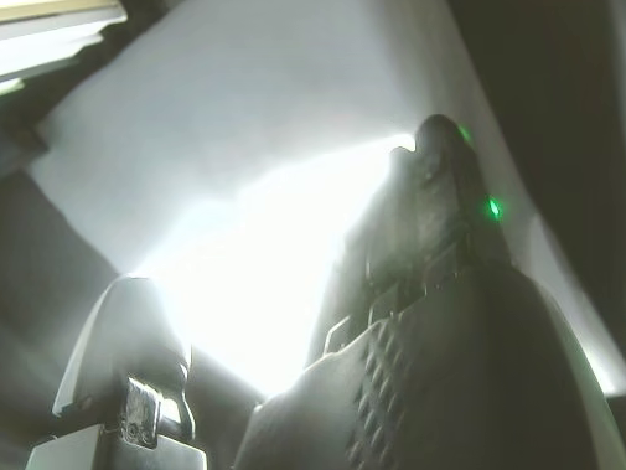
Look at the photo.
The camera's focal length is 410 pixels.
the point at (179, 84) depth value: 35.8 centimeters
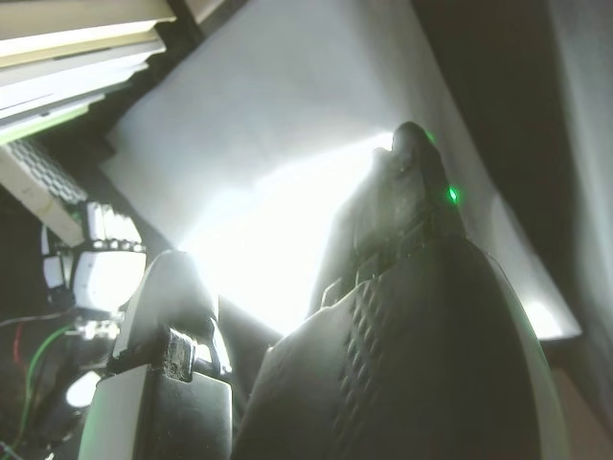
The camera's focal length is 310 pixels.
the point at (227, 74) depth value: 31.7 centimeters
